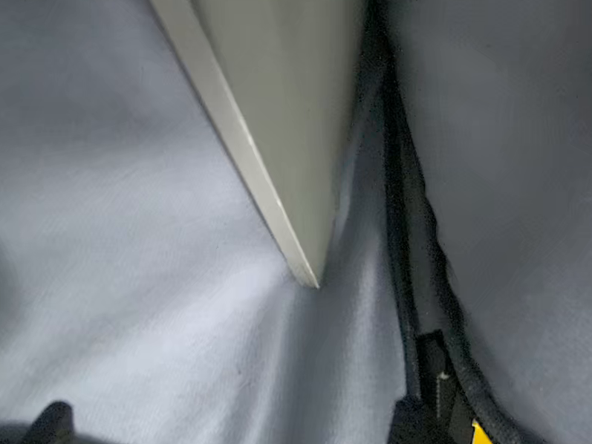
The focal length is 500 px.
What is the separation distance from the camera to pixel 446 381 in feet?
0.695

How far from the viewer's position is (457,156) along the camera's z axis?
19.7 centimetres

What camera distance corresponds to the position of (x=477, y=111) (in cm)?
18.8

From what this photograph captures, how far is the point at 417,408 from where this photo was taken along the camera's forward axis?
97mm

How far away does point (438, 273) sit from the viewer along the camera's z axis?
0.721 ft

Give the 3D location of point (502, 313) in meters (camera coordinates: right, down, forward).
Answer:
(0.068, 0.027, 0.187)

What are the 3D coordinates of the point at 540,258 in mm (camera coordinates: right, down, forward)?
(78, 9, 178)

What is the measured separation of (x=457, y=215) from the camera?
20.0 cm

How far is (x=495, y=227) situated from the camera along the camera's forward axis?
0.188 m

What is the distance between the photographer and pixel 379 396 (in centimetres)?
21.0

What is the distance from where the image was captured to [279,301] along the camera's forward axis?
20.5cm

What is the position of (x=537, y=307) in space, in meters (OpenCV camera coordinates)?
(0.076, 0.024, 0.179)
